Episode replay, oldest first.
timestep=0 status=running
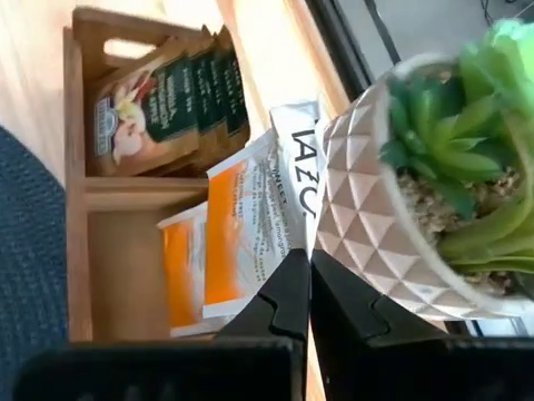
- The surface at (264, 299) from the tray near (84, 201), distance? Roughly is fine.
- 12 centimeters
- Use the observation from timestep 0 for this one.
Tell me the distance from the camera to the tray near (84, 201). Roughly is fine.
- 16 centimeters
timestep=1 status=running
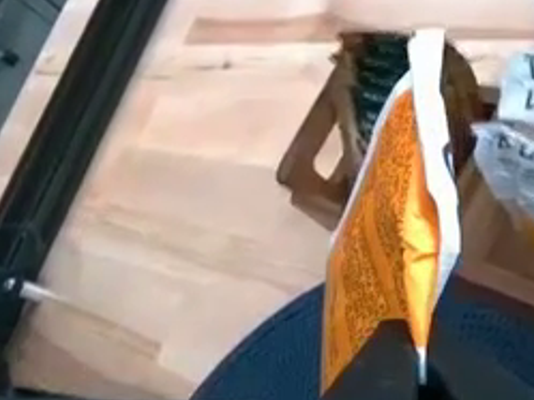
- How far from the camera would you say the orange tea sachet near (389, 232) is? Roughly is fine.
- 11 centimeters
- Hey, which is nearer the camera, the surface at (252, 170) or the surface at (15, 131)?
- the surface at (252, 170)
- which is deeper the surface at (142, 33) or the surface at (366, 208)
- the surface at (142, 33)
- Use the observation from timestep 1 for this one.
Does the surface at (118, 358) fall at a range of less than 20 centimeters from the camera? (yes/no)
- no
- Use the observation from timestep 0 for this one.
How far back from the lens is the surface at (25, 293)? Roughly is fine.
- 18 centimeters
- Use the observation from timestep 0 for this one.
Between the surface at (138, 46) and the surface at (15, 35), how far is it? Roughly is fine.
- 9 centimeters
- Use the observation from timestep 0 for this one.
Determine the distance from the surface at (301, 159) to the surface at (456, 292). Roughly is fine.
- 8 centimeters
